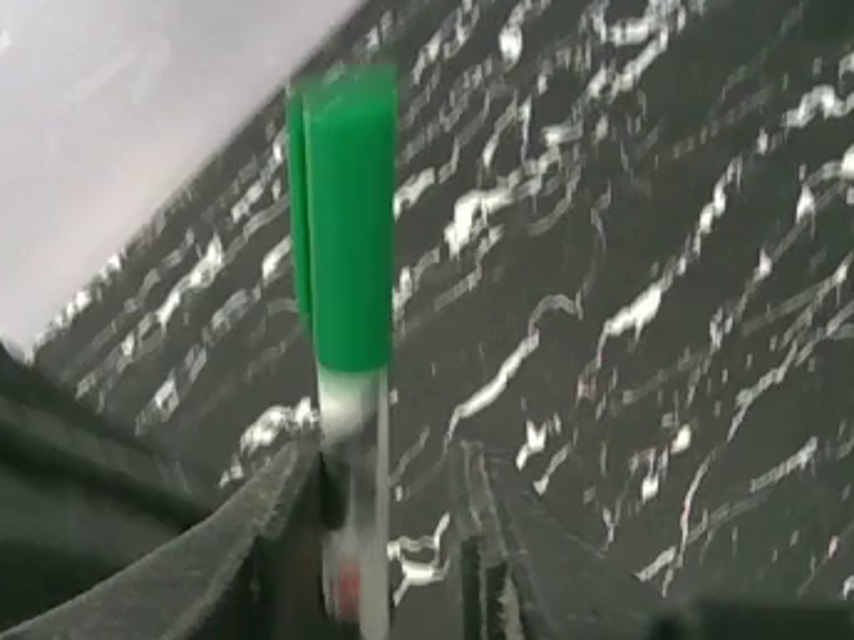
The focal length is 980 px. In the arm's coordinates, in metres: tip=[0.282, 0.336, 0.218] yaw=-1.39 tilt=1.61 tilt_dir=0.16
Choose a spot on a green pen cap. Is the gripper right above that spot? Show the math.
Green pen cap: at (343, 117)
Going straight down, the gripper lands at: (388, 461)
Error right in the picture ≈ 0.022 m, after correcting for the viewing angle (in raw pixels, the point is left of the landing spot)
Error up in the picture ≈ 0.013 m
Picture right, in the arm's axes = (cos(yaw), sin(yaw)) = (cos(-1.39), sin(-1.39)) = (0.180, -0.984)
Picture up, in the arm's axes = (-sin(yaw), cos(yaw)) = (0.984, 0.180)
Move = error right × picture right + error up × picture up = 0.022 × (0.180, -0.984) + 0.013 × (0.984, 0.180) = (0.017, -0.019) m
Goal = tip + move = (0.282, 0.336) + (0.017, -0.019) = (0.299, 0.317) m
Length of the move = √(0.017² + (-0.019)²) = 0.025 m
Lined up (within 0.02 m)? 0.025 ≥ 0.02, so no
